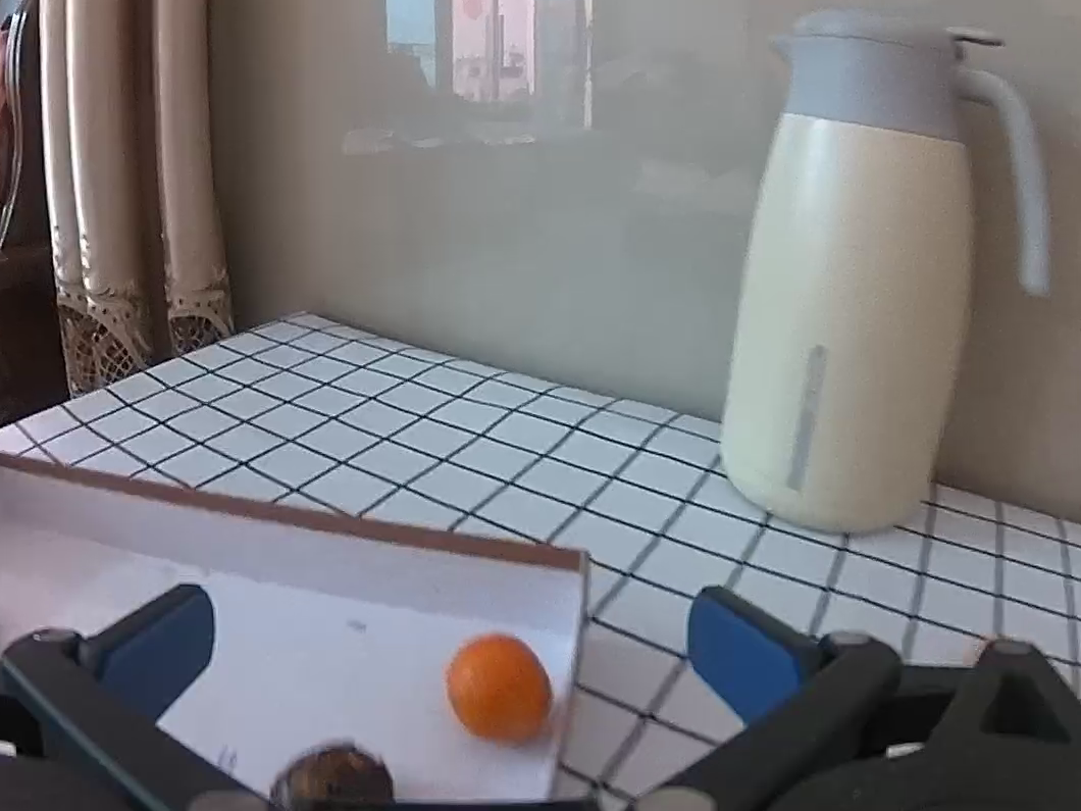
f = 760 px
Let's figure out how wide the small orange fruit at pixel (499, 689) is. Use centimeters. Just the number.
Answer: 3.5
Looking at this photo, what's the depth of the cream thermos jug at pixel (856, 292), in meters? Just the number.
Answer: 0.333
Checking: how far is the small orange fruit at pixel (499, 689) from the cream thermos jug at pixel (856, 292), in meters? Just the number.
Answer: 0.251
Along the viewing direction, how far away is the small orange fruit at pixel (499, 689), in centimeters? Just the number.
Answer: 25.2
